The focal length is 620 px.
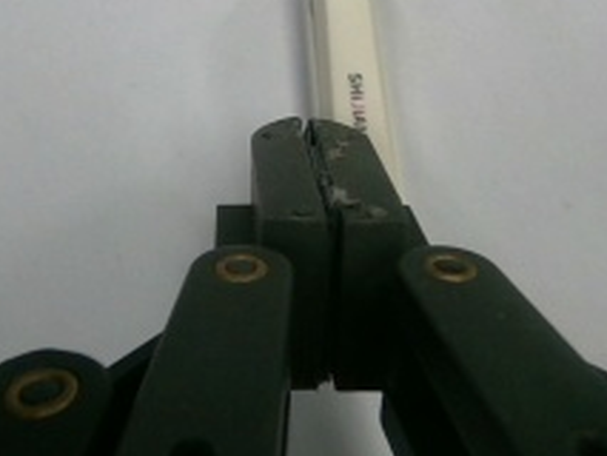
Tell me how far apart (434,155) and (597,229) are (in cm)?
3.2

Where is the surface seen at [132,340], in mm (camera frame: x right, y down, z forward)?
(-31, 20, 110)

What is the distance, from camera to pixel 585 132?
4.81 inches

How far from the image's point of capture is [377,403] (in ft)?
0.36

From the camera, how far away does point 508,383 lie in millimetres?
58

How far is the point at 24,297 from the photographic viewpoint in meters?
0.11

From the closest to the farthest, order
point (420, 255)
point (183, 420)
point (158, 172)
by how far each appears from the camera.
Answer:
point (183, 420) < point (420, 255) < point (158, 172)

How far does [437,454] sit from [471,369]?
0.58 inches

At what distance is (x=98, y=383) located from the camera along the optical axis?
5.8cm

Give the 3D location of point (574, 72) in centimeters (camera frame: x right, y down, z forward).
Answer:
(5.3, -3.1, 12.4)

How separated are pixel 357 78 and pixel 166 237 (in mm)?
47

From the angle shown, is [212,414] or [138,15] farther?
[138,15]

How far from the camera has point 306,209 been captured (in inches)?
3.10

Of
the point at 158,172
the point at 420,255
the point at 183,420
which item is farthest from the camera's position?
the point at 158,172

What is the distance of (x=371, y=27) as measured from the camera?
0.12 m

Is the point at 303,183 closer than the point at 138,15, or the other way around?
the point at 303,183

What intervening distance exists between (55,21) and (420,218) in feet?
0.28

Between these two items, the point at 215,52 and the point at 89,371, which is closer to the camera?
the point at 89,371

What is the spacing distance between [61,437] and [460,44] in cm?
10.5

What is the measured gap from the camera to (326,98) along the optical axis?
11.5 cm

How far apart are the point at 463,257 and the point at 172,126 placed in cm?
6.6

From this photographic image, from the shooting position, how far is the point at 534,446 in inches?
2.04

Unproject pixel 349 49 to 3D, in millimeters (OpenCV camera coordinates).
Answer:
(9, -34, 117)
